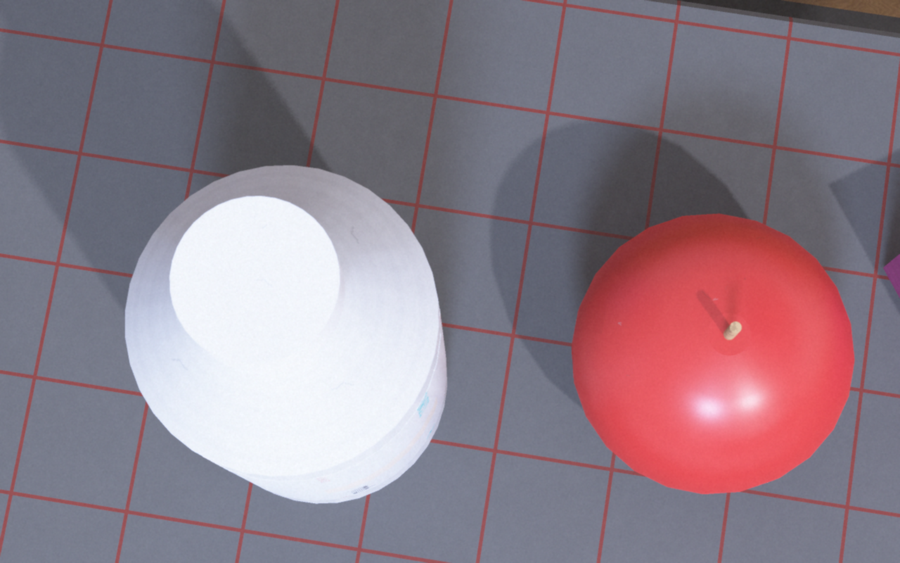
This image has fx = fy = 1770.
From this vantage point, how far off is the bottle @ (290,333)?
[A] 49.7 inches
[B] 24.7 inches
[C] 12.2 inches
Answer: C
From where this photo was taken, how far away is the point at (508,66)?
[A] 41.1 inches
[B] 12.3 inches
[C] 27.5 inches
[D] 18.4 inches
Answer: D
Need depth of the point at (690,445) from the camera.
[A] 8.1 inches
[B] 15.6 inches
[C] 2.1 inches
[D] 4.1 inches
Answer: B
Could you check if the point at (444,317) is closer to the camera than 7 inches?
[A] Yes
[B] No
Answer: B
